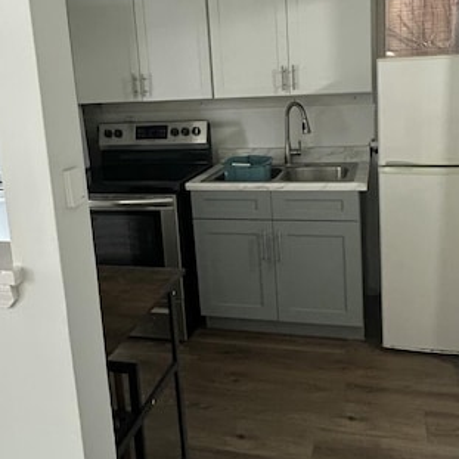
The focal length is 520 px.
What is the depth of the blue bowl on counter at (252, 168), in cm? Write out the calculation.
Opposite edges: (223, 169), (274, 169)
Physical span ≈ 31.2 cm
Span in pixels = 274 - 223 = 51 px
Depth = focal length × physical span / span in pixels = 520 × 31.2 / 51 = 318.1 cm
